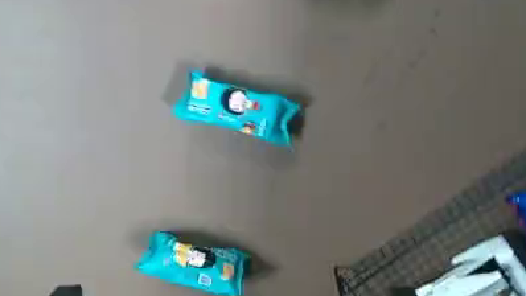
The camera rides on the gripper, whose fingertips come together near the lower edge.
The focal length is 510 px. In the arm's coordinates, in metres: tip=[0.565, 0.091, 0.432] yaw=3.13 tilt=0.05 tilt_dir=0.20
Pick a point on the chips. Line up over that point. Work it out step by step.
Chips: at (237, 103)
Spot straight below the gripper: (280, 115)
Error right in the image ≈ -0.046 m
Error up in the image ≈ 0.013 m
Image right, in the arm's axes = (cos(yaw), sin(yaw)) = (cos(3.13), sin(3.13)) = (-1.000, 0.012)
Image up, in the arm's axes = (-sin(yaw), cos(yaw)) = (-0.012, -1.000)
Move = error right × image right + error up × image up = -0.046 × (-1.000, 0.012) + 0.013 × (-0.012, -1.000) = (0.046, -0.014) m
New position = tip + move = (0.565, 0.091) + (0.046, -0.014) = (0.611, 0.077) m
Distance to move = √(0.046² + (-0.014)²) = 0.048 m
Lined up before the move (within 0.02 m)? 0.048 ≥ 0.02, so no
